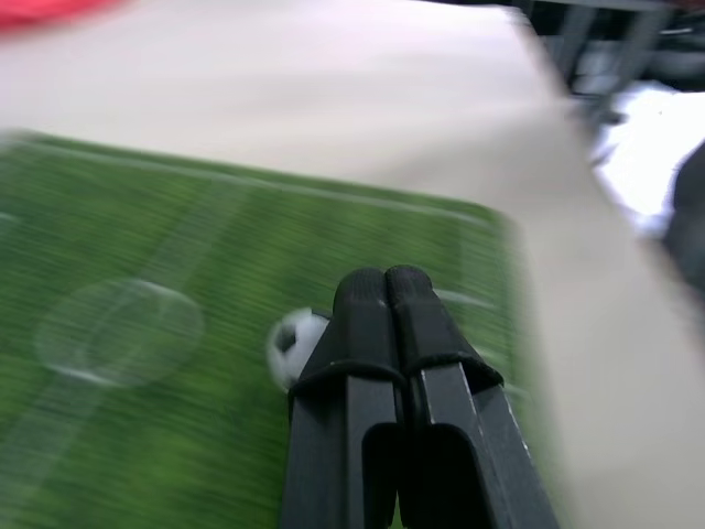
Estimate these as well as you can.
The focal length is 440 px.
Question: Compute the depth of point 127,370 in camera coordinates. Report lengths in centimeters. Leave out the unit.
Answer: 12.2

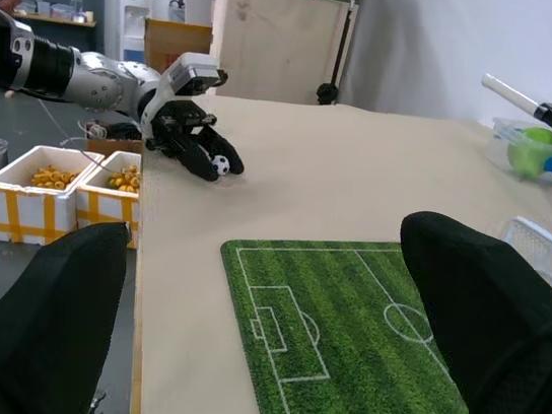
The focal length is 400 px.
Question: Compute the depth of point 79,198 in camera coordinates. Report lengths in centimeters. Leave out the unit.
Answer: 142.1

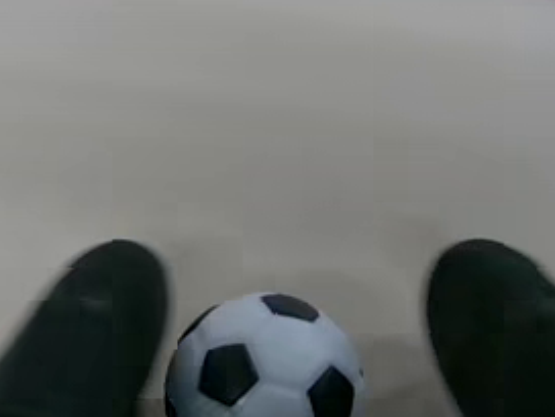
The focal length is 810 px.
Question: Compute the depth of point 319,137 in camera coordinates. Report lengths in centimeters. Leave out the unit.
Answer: 13.8

